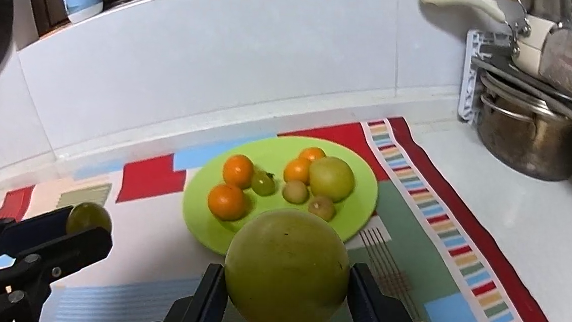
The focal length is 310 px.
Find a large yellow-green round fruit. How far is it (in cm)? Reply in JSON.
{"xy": [332, 177], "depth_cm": 32.0}
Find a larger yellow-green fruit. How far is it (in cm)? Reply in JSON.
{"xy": [287, 266], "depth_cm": 9.7}
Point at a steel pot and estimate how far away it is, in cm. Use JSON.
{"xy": [531, 138], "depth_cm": 32.0}
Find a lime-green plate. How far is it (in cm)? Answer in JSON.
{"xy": [270, 154], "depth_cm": 42.1}
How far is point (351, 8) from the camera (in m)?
0.382
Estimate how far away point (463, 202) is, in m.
0.327
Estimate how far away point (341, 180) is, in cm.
32.0
